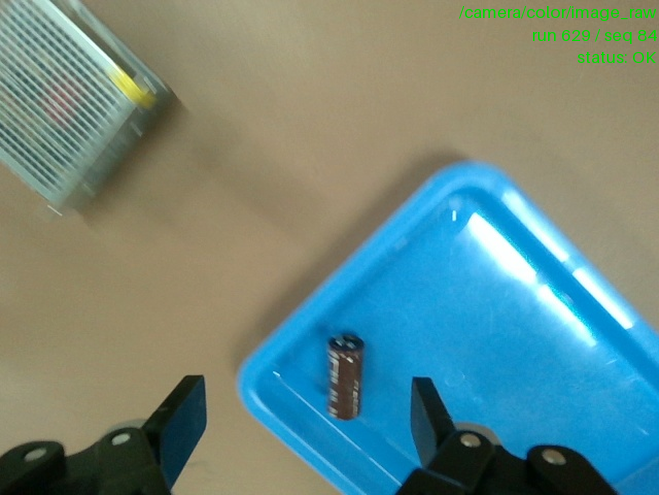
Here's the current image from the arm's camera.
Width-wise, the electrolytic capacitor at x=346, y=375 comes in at 2.5 cm.
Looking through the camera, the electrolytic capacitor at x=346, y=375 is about 29.9 cm away.
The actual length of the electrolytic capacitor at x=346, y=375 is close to 6.5 cm.
